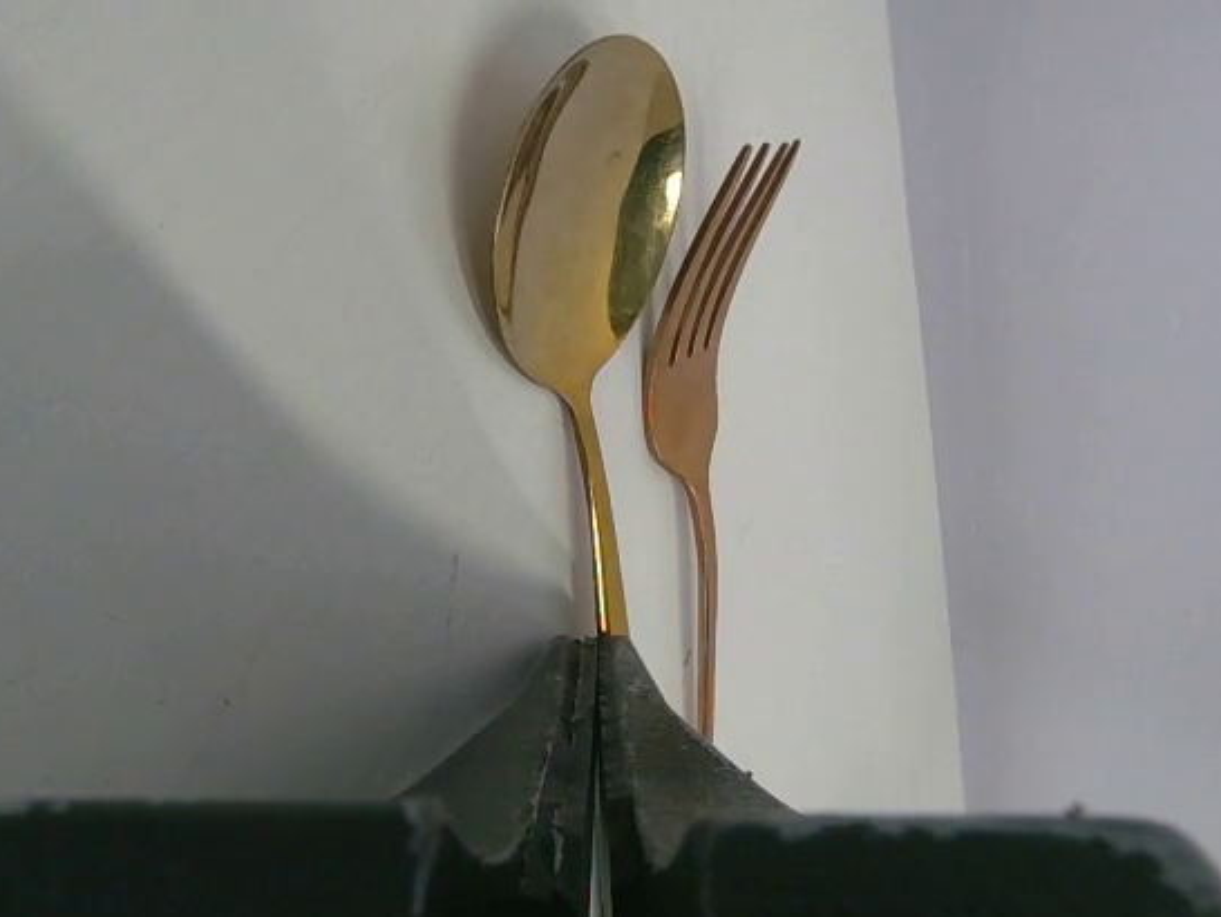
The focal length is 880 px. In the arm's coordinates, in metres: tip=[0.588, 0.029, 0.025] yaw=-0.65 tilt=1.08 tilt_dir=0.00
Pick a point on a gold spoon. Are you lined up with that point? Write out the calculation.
Gold spoon: pixel (595, 177)
Going straight down, the gripper lands at: (567, 643)
Gap right in the image ≈ -0.016 m (measured parallel to the ground, though from here the point appears right of the landing spot)
Gap up in the image ≈ 0.073 m
Image right, in the arm's axes = (cos(yaw), sin(yaw)) = (cos(-0.65), sin(-0.65)) = (0.796, -0.605)
Image up, in the arm's axes = (-sin(yaw), cos(yaw)) = (0.605, 0.796)
Move = gap right × image right + gap up × image up = -0.016 × (0.796, -0.605) + 0.073 × (0.605, 0.796) = (0.031, 0.068) m
Target = tip + move = (0.588, 0.029) + (0.031, 0.068) = (0.619, 0.097) m
Length of the move = √(0.031² + 0.068²) = 0.075 m
Lined up (within 0.02 m)? 0.075 ≥ 0.02, so no
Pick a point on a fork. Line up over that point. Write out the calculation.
Fork: pixel (678, 390)
Going straight down, the gripper lands at: (567, 643)
Gap right in the image ≈ 0.028 m
Gap up in the image ≈ 0.040 m
Image right, in the arm's axes = (cos(yaw), sin(yaw)) = (cos(-0.65), sin(-0.65)) = (0.796, -0.605)
Image up, in the arm's axes = (-sin(yaw), cos(yaw)) = (0.605, 0.796)
Move = gap right × image right + gap up × image up = 0.028 × (0.796, -0.605) + 0.040 × (0.605, 0.796) = (0.046, 0.015) m
Target = tip + move = (0.588, 0.029) + (0.046, 0.015) = (0.634, 0.044) m
Length of the move = √(0.046² + 0.015²) = 0.048 m
Already lined up (within 0.02 m)? 0.048 ≥ 0.02, so no
